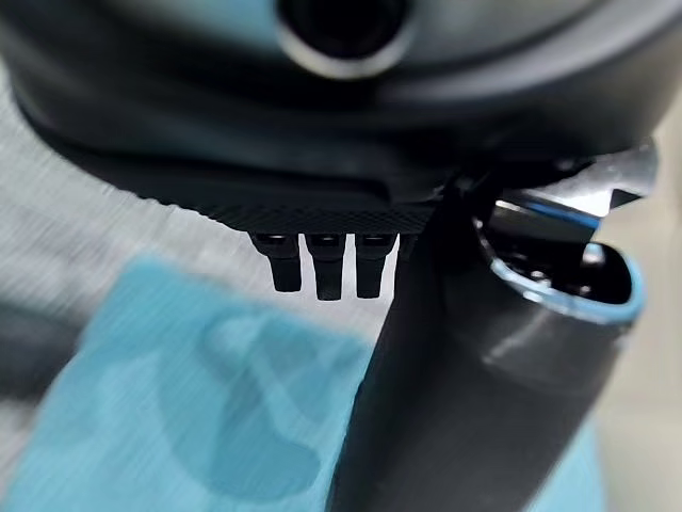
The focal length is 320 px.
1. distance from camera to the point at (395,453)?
The depth of the point at (395,453) is 7.2 centimetres.
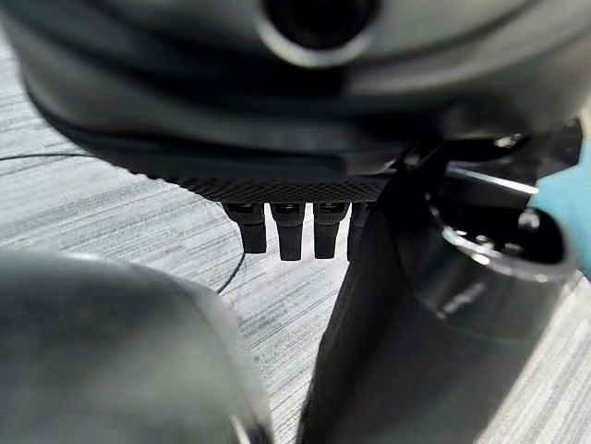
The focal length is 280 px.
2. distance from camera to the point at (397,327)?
The depth of the point at (397,327) is 6.1 centimetres.
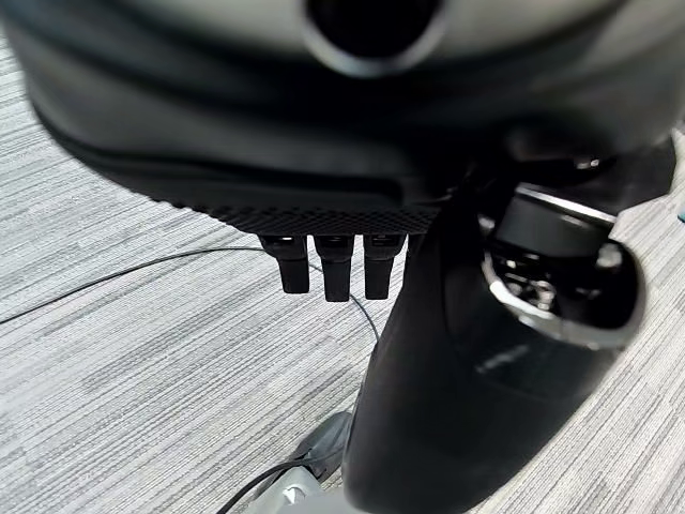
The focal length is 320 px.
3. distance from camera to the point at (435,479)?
The depth of the point at (435,479) is 8.0 centimetres.
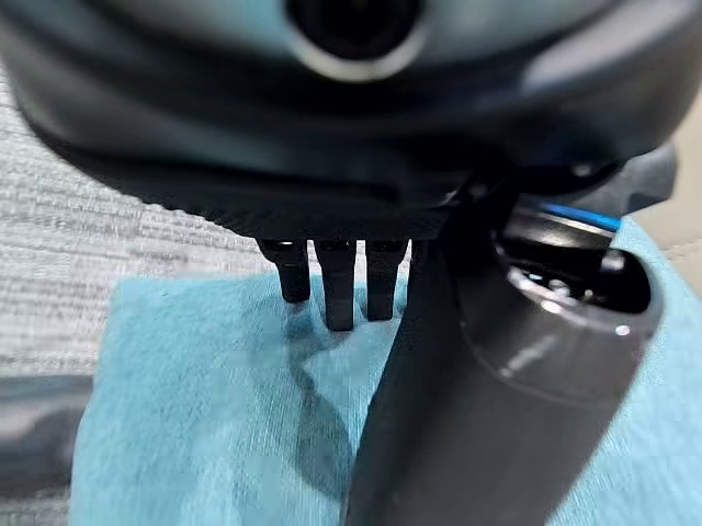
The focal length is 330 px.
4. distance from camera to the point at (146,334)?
The depth of the point at (146,334) is 15.4 centimetres.
